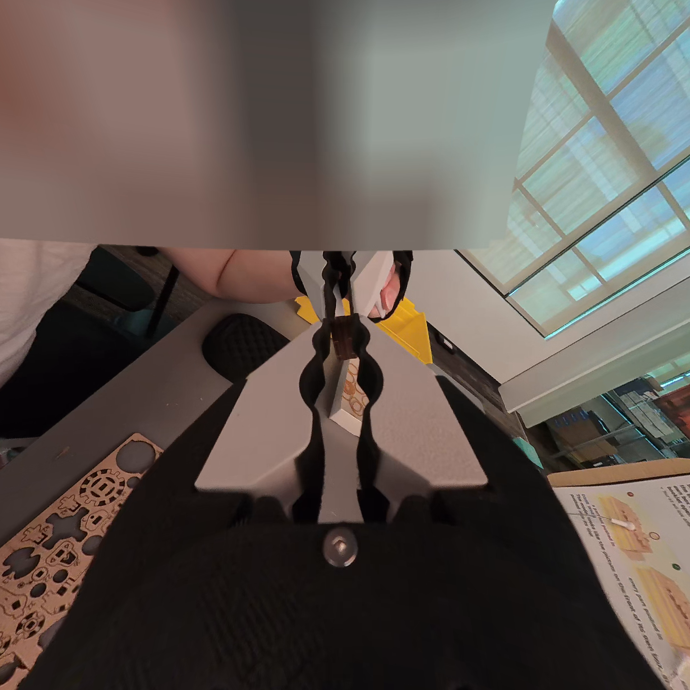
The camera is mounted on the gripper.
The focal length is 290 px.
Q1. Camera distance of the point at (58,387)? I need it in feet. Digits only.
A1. 1.3

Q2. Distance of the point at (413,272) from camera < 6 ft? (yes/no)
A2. no

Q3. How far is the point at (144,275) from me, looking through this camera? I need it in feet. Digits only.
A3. 4.2

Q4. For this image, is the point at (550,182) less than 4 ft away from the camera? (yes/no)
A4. no

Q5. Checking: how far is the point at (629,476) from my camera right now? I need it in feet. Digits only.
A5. 1.4

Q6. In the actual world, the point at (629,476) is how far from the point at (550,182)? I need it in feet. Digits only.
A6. 9.5

